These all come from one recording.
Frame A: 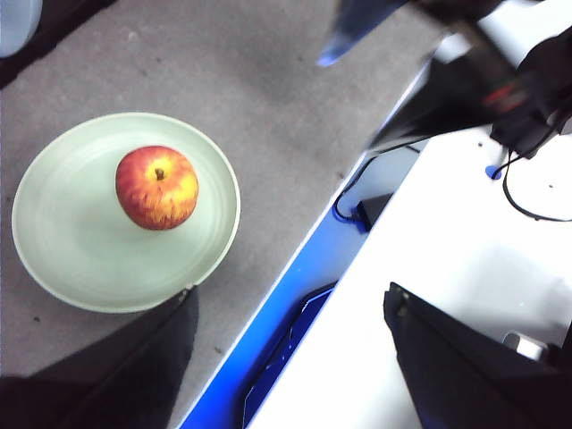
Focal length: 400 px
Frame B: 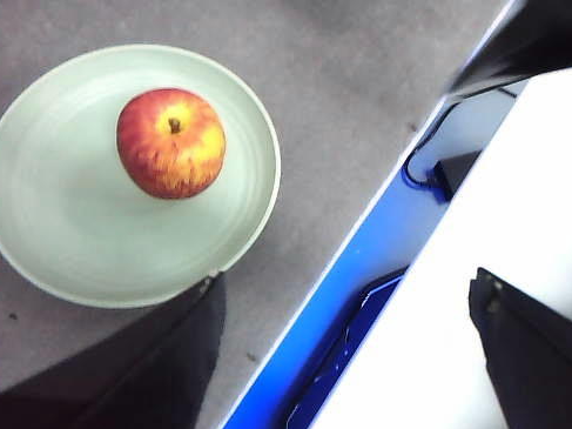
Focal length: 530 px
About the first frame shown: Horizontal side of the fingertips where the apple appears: left
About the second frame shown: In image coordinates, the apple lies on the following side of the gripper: left.
